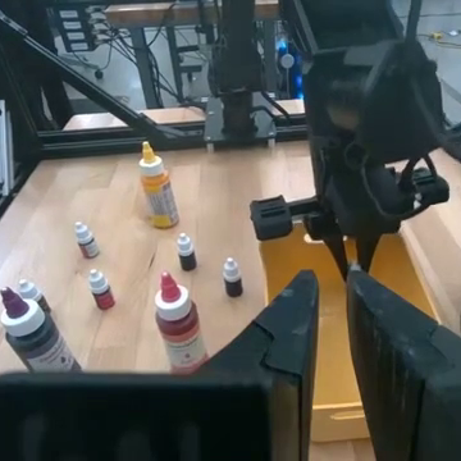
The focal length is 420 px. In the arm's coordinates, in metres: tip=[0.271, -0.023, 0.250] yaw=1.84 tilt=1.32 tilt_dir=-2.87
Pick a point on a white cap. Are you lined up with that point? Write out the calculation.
White cap: at (185, 242)
Where the gripper would land, going straight down: below the image
Error right in the image ≈ -0.140 m
Error up in the image ≈ 0.312 m
Image right, in the arm's axes = (cos(yaw), sin(yaw)) = (cos(1.84), sin(1.84)) = (-0.266, 0.964)
Image up, in the arm's axes = (-sin(yaw), cos(yaw)) = (-0.964, -0.266)
Move = error right × image right + error up × image up = -0.140 × (-0.266, 0.964) + 0.312 × (-0.964, -0.266) = (-0.264, -0.218) m
New position = tip + move = (0.271, -0.023) + (-0.264, -0.218) = (0.007, -0.241) m
Length of the move = √((-0.264)² + (-0.218)²) = 0.342 m
Lined up (within 0.02 m)? 0.342 ≥ 0.02, so no
